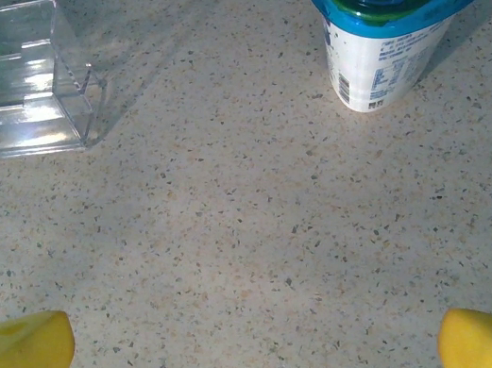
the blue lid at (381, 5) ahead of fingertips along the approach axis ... 11 cm
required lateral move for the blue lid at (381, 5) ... Right
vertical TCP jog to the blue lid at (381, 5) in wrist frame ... Up by 7 cm
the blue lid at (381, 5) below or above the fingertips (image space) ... Above
